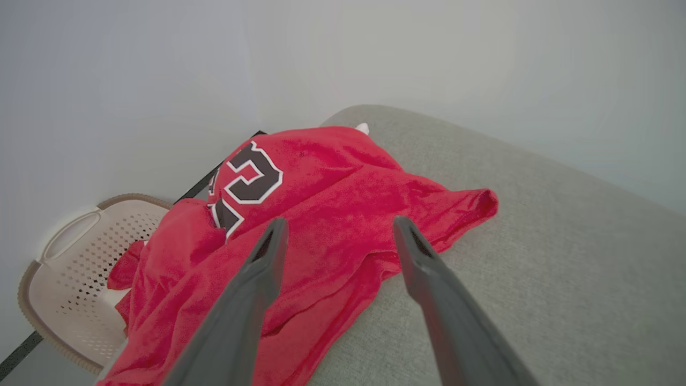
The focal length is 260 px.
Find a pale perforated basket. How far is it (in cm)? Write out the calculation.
Position in the image: (69, 263)
Endpoints: (58, 349), (111, 198)
Size in the image = sqrt((111 - 58)^2 + (349 - 198)^2) = 160 px
Actual size ≈ 25.0 cm
Depth = focal length * actual size / size in the image = 260 * 25.0 / 160 = 40.6 cm
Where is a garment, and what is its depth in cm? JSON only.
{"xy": [332, 187], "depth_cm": 21.4}
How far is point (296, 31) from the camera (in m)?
0.512
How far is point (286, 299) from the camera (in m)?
0.174
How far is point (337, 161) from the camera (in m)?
0.236
